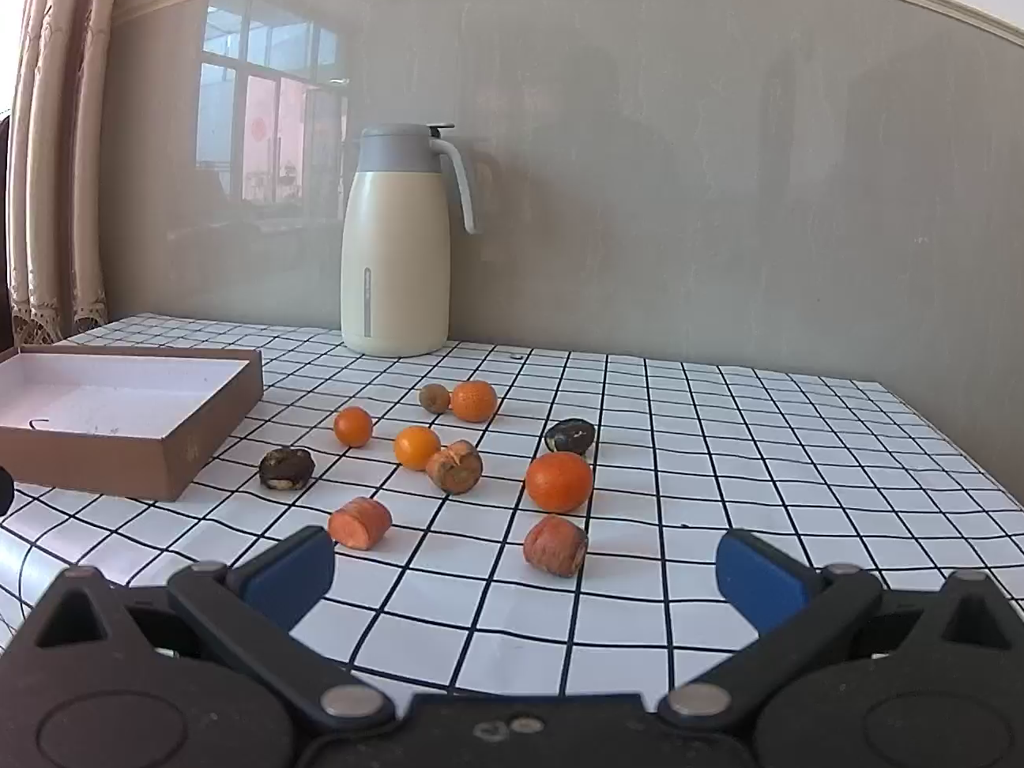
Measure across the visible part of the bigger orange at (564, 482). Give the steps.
Actual size ≈ 4.4 cm
Edges: (525, 482), (592, 482)
Size in pixels = 592 − 525 = 67 px
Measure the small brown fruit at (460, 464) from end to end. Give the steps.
Actual size ≈ 3.6 cm
Edges: (434, 484), (478, 452)
Size in pixels = √((478 − 434)² + (484 − 452)²) = 54 px
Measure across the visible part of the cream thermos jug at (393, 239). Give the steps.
Actual size ≈ 12.8 cm
Edges: (343, 236), (450, 243)
Size in pixels = √((450 − 343)² + (243 − 236)²) = 107 px
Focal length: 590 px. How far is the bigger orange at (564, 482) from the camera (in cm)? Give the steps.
Depth = focal length × actual size / size in pixels = 590 × 4.4 / 67 = 38.7 cm
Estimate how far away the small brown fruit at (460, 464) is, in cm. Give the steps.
Depth = focal length × actual size / size in pixels = 590 × 3.6 / 54 = 39.3 cm
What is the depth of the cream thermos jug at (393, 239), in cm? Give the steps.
Depth = focal length × actual size / size in pixels = 590 × 12.8 / 107 = 70.6 cm
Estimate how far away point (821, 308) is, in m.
0.704
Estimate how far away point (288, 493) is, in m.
0.379
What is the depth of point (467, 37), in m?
0.670
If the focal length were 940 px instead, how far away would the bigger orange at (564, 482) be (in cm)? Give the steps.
Depth = focal length × actual size / size in pixels = 940 × 4.4 / 67 = 61.7 cm
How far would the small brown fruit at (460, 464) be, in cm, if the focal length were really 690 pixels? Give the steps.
Depth = focal length × actual size / size in pixels = 690 × 3.6 / 54 = 46.0 cm
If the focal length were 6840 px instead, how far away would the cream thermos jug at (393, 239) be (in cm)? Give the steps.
Depth = focal length × actual size / size in pixels = 6840 × 12.8 / 107 = 818.2 cm
